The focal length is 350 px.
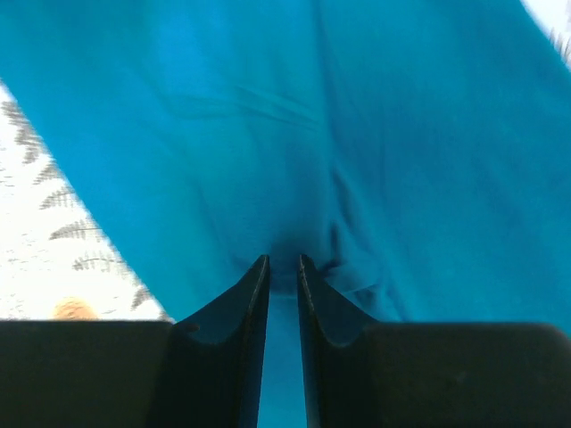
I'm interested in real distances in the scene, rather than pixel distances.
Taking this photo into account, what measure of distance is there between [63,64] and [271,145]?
118 millimetres

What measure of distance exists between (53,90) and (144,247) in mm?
94

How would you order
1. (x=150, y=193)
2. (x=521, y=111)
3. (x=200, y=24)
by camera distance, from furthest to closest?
(x=150, y=193)
(x=200, y=24)
(x=521, y=111)

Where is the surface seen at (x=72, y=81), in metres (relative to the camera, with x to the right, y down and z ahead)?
(-0.108, -0.069, 0.176)

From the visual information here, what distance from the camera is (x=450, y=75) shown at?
0.435 feet

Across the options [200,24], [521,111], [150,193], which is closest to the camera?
[521,111]

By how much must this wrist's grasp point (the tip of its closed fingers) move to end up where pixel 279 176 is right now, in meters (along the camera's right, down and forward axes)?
(-0.001, -0.037, 0.005)

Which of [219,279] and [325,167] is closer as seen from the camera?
[325,167]

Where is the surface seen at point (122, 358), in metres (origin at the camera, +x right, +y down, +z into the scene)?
(-0.015, 0.013, 0.032)

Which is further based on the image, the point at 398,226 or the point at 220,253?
the point at 220,253

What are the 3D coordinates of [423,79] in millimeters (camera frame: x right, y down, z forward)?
(53, -54, 135)

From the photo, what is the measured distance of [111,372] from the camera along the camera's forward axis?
31 mm

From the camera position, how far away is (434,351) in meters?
0.032

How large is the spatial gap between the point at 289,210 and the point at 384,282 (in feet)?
0.169

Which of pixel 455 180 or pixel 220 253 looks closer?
pixel 455 180

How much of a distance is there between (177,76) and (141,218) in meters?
0.072

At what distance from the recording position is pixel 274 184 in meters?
0.156

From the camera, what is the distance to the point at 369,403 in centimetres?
3.4

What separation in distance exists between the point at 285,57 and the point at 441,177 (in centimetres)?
8.1

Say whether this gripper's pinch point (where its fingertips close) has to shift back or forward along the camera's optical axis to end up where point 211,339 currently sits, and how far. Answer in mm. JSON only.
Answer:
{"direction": "back", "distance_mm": 109}

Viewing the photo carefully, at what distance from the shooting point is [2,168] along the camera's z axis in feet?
0.679

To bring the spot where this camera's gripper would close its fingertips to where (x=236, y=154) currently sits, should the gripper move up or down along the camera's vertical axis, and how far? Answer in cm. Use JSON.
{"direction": "up", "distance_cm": 4.8}

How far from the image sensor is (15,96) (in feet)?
0.611

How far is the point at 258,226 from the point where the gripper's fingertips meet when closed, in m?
0.022

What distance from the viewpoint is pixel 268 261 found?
0.147m

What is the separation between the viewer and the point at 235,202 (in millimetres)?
162

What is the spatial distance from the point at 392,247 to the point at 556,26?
0.323ft
